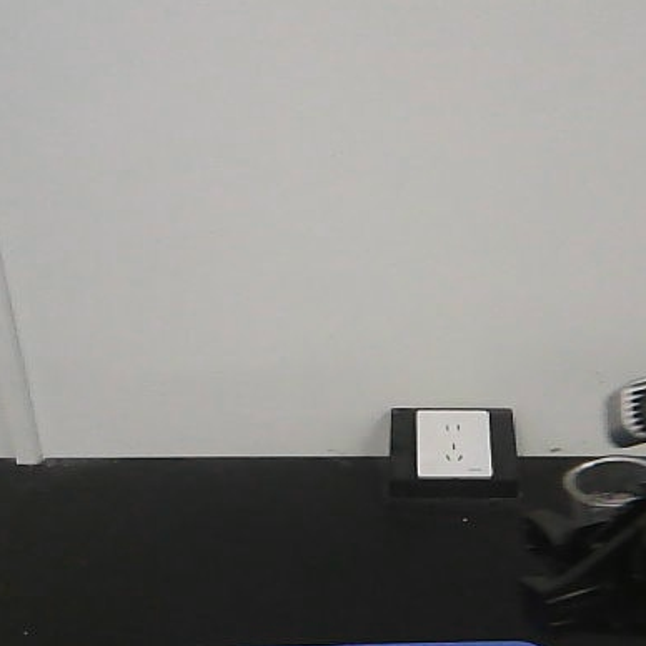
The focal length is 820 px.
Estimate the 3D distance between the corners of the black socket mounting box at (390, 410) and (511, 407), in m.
0.145
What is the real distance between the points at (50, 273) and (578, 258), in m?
0.587
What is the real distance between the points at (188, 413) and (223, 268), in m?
0.190
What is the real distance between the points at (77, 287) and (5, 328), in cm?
9.7
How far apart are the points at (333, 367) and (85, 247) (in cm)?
30.3
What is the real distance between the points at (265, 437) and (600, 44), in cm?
57.5
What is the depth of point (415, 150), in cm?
85.7
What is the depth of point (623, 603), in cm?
35.2
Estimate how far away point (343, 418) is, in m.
0.993
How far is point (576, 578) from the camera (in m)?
0.343
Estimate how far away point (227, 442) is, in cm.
99.6
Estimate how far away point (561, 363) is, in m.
0.958
